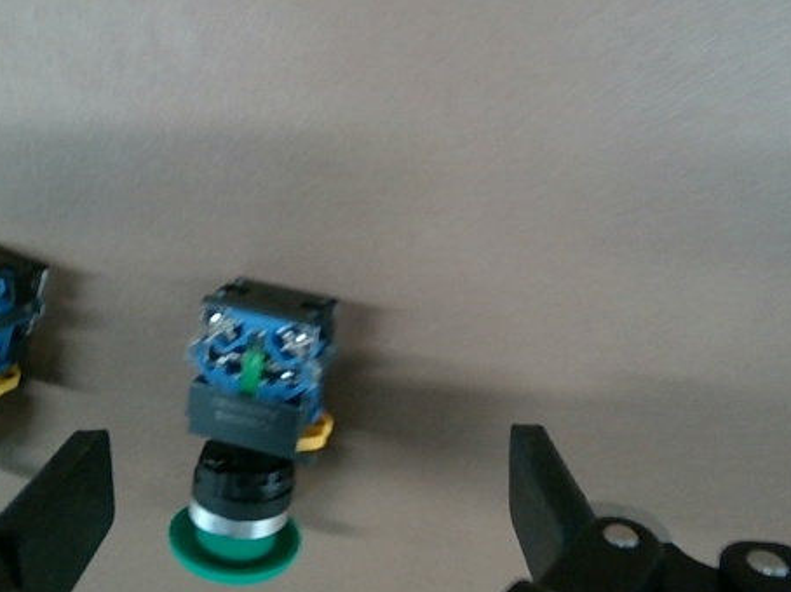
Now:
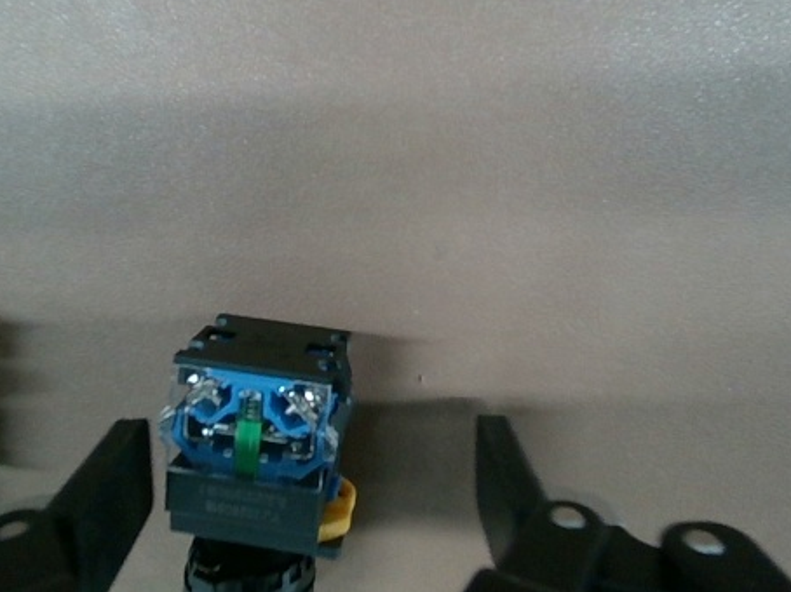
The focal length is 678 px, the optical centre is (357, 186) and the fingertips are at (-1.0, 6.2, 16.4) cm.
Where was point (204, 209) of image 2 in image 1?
[233, 195]
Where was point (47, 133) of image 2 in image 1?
[120, 126]
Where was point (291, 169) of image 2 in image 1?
[305, 171]
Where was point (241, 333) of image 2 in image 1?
[253, 290]
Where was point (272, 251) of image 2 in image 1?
[283, 231]
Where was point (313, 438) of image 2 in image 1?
[301, 368]
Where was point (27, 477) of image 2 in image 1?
[74, 397]
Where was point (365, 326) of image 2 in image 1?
[350, 295]
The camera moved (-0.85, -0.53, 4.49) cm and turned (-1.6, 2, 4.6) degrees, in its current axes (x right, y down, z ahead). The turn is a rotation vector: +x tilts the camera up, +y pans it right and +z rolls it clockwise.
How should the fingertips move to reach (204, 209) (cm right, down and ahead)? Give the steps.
Same point in image 1: (233, 195)
Lens distortion: small
Corrected for the turn = (233, 195) rotated by (1.6, -2, -4.6) degrees = (209, 187)
Parallax in y = 187 - 209 = -22 px
Pixels from centre = 187 - 186 = 1 px
Depth = (focal length * move down - pixels from centre * move ahead) / parallax = (678 * (-0.53) - 1 * 4.49) / (-22) = (-359.34 - 4.49) / (-22) = -363.83 / (-22) = 16.5 cm
Right of the camera = (x - centre x) * depth / focal length = (204 - 357) * 16.5 / 678 = -3.7 cm
Down from the camera = (y - centre y) * depth / focal length = (209 - 186) * 16.5 / 678 = 0.6 cm
From the fingertips = (right, down, depth) - fingertips = (-3.7, 0.6, 16.5) - (-1.0, 6.2, 16.4) = (-2.7, -5.6, 0.1) cm
Would the fingertips close on that exact spot? no
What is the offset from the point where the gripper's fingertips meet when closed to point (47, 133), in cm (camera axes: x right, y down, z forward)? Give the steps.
Same point in image 1: (120, 126)
Lens distortion: small
Corrected for the turn = (120, 126) rotated by (1.6, -2, -4.6) degrees = (88, 126)
Parallax in x = 88 - 47 = 41 px
Pixels from centre = 88 - 357 = -269 px
Depth = (focal length * move right - pixels from centre * move ahead) / parallax = (678 * (-0.85) - (-269) * 4.49) / 41 = (-576.3 - (-1207.81)) / 41 = 631.51 / 41 = 15.4 cm
Right of the camera = (x - centre x) * depth / focal length = (47 - 357) * 15.4 / 678 = -7.0 cm
Down from the camera = (y - centre y) * depth / focal length = (133 - 186) * 15.4 / 678 = -1.2 cm
From the fingertips = (right, down, depth) - fingertips = (-7.0, -1.2, 15.4) - (-1.0, 6.2, 16.4) = (-6.0, -7.4, -1.0) cm
Would the fingertips close on that exact spot? no
